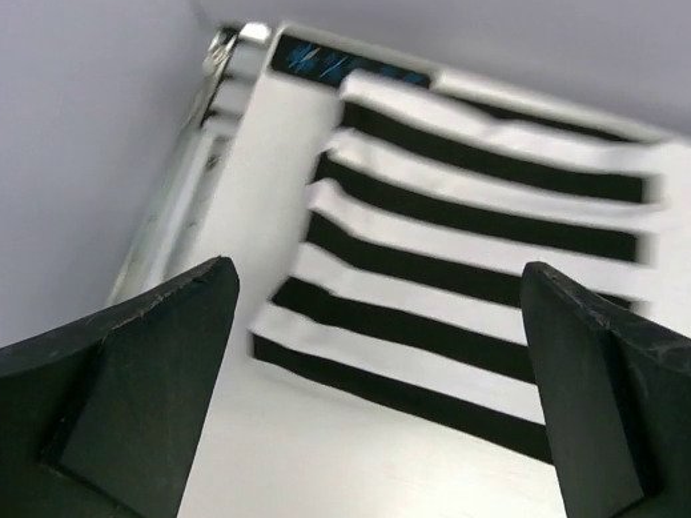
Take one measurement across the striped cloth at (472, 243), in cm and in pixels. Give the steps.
Physical size ≈ 18.8 cm
Endpoints: (413, 413), (518, 112)
Apparent size = √((518 - 413)² + (413 - 112)²) = 319 px
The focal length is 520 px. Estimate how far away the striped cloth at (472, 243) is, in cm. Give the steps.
Depth = focal length · physical size / apparent size = 520 · 18.8 / 319 = 30.6 cm
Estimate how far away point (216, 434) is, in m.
0.296
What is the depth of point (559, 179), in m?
0.311
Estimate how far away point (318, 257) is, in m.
0.288
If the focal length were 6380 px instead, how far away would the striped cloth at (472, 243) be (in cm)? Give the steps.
Depth = focal length · physical size / apparent size = 6380 · 18.8 / 319 = 376.0 cm
